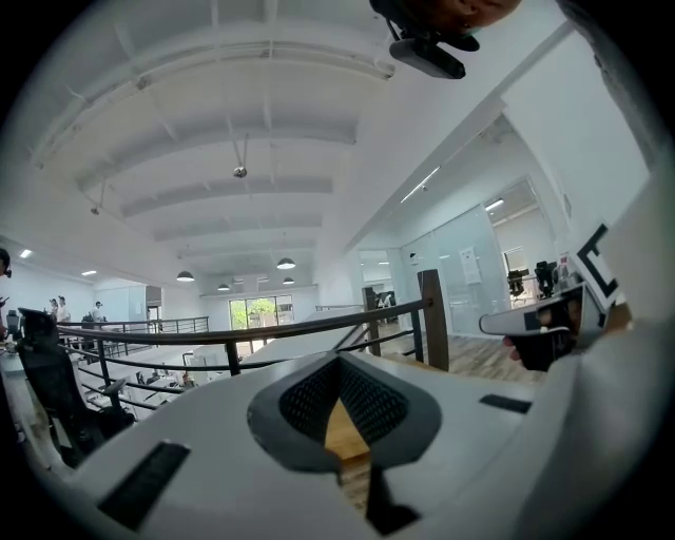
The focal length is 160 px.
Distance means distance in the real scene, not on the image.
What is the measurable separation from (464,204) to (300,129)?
3.248 m

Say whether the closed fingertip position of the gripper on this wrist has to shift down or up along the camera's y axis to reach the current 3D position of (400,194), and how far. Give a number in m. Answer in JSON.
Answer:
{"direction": "up", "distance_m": 0.963}

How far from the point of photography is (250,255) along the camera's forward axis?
5.902m

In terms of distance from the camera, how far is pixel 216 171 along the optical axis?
99.09 inches

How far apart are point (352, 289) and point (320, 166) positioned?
9.851 ft

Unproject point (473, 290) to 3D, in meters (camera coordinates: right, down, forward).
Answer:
(2.743, 0.376, 2.567)

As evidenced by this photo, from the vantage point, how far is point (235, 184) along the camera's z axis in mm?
3030

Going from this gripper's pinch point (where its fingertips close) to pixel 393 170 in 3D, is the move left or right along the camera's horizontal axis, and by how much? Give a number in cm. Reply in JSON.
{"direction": "right", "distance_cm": 66.2}

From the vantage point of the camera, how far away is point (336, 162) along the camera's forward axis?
3.071 metres

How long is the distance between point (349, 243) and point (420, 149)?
216.8cm

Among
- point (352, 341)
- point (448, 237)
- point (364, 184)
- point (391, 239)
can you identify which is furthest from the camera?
point (391, 239)

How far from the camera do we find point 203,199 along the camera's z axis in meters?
3.030

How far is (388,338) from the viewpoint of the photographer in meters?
1.164

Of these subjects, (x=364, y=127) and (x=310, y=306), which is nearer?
(x=364, y=127)

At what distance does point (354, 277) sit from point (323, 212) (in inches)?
93.53

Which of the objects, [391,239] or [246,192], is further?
[391,239]

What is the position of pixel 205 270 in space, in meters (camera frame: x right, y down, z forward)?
(-5.460, -0.053, 5.545)

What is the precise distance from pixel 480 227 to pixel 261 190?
471.0cm

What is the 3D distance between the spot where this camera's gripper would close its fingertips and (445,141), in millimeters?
1653

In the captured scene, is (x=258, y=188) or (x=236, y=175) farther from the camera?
(x=258, y=188)

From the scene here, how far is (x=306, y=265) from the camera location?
6.560m

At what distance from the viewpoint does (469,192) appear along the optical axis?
2239 millimetres

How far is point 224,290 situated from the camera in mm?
5434

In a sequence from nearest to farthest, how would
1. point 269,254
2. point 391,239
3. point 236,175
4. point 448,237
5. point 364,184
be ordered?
point 236,175 → point 364,184 → point 448,237 → point 391,239 → point 269,254

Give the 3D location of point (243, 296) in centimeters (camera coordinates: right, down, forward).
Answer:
(-352.0, 96.0, 550.6)

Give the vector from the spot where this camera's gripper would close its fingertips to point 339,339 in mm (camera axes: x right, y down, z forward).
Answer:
(53, 1097, 2466)

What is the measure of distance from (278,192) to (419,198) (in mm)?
3433
